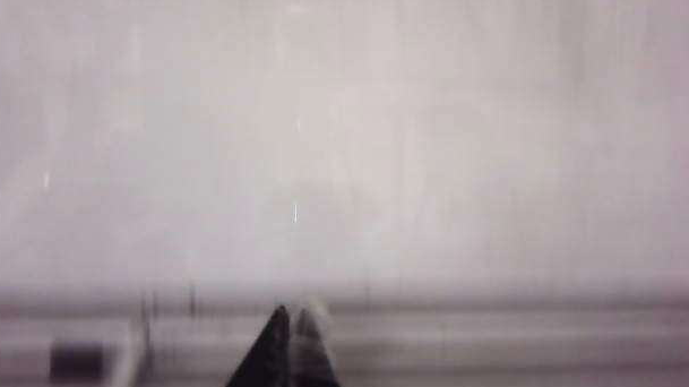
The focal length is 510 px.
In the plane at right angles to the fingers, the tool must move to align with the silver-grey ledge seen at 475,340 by 11.5 centimetres right and 21.7 centimetres down.
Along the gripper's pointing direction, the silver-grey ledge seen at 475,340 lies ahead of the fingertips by 19.7 centimetres.
